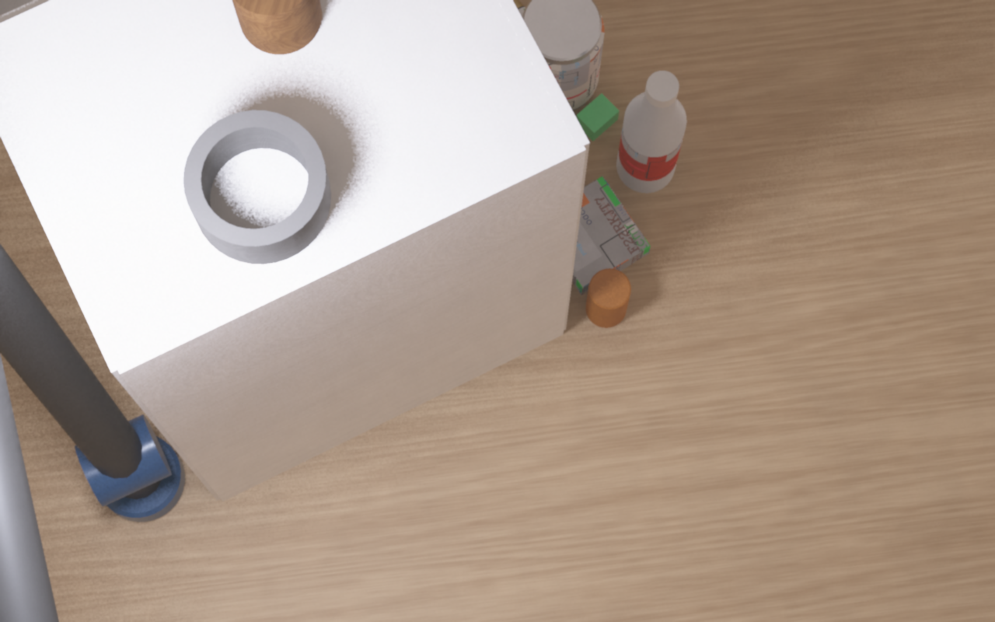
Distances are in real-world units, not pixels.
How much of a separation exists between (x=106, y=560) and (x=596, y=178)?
2.039 feet

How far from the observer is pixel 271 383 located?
173.1 centimetres

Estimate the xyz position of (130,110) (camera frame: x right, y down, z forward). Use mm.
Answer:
(-272, -149, 1550)

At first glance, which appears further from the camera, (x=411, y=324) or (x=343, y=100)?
(x=411, y=324)

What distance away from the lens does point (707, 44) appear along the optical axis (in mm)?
2178

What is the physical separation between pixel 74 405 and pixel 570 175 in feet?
1.54

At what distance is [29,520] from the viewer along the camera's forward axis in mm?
1395

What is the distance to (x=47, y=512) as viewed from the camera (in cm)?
205.8

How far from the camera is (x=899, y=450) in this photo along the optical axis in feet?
6.80

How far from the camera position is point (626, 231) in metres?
2.10

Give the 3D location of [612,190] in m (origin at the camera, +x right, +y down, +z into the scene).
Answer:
(0.115, -0.121, 2.108)

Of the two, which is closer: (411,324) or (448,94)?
(448,94)

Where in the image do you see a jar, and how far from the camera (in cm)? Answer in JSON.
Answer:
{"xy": [569, 43], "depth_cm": 202.1}

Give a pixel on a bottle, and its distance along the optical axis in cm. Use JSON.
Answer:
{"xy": [651, 135], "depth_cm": 198.7}

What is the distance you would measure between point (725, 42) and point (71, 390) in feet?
2.70

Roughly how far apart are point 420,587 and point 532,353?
258mm

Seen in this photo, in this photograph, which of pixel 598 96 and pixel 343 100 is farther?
pixel 598 96

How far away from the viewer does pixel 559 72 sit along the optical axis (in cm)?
204.0

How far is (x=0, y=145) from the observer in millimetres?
2152
